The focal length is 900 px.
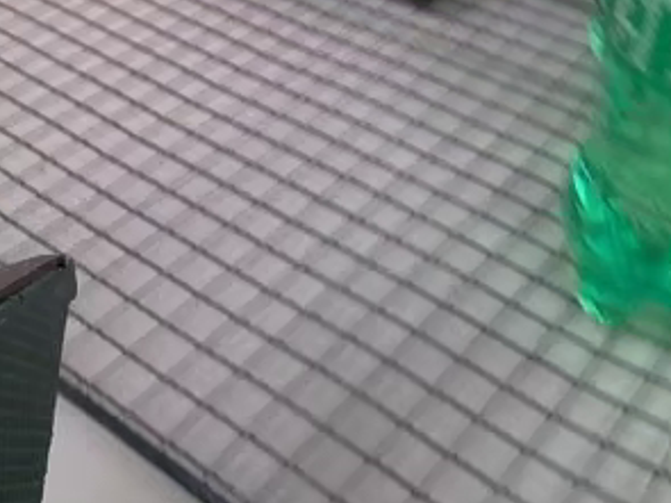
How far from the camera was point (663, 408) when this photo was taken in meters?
0.219

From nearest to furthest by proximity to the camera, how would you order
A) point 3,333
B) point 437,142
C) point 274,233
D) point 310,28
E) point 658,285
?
point 3,333
point 658,285
point 274,233
point 437,142
point 310,28

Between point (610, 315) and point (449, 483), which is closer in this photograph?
point (449, 483)

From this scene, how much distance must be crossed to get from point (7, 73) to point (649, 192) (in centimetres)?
21.8

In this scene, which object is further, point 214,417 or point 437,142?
point 437,142

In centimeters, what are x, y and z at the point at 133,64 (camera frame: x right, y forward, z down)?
(-7.1, 31.4, -6.6)

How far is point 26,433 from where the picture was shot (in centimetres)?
8.5

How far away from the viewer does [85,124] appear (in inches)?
11.38

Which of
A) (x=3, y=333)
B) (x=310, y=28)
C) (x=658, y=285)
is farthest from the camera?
(x=310, y=28)

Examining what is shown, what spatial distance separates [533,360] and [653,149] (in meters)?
0.062

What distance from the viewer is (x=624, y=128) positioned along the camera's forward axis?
198 mm

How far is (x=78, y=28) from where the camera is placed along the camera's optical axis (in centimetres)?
33.1

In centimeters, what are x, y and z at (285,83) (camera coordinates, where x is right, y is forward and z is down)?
(-1.7, 31.0, -5.8)

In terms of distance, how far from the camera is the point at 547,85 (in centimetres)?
31.7

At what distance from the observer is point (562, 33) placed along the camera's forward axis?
34.1 cm

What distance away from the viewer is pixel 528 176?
0.281 meters

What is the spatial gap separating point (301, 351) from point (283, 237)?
42 mm

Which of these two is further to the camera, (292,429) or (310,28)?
(310,28)

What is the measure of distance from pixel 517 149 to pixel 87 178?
0.135 m

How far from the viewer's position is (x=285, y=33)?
332 mm

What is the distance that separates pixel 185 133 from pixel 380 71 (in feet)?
0.248

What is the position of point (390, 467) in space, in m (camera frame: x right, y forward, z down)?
(0.012, 0.204, 0.048)

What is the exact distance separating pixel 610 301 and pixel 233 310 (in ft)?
0.314
